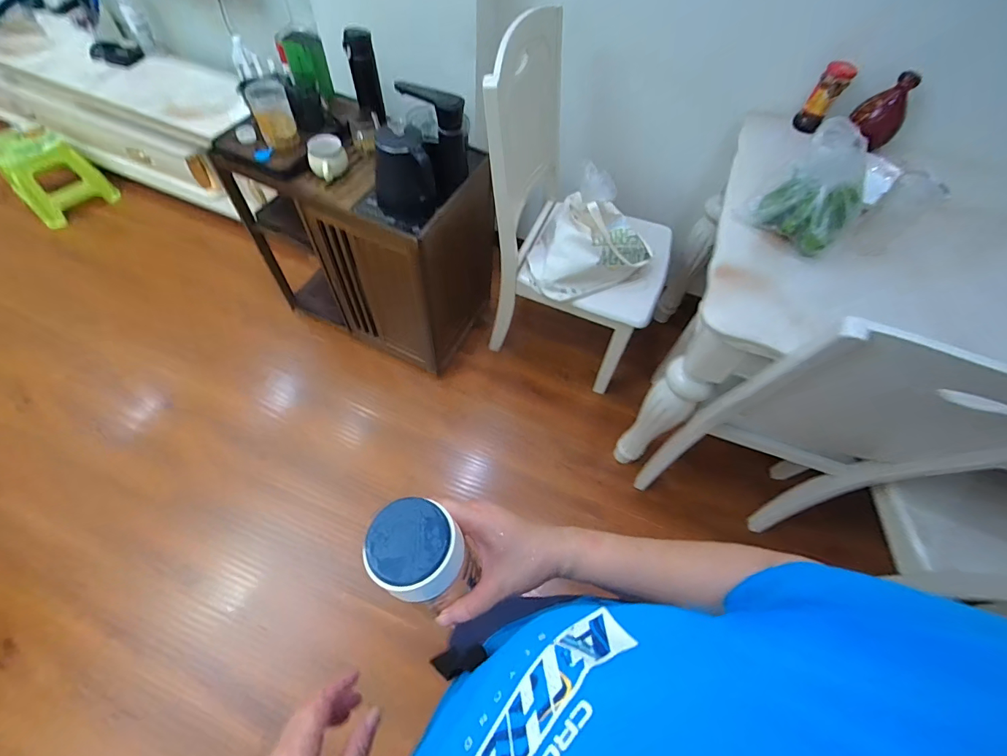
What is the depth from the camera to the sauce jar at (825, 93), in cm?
94.3
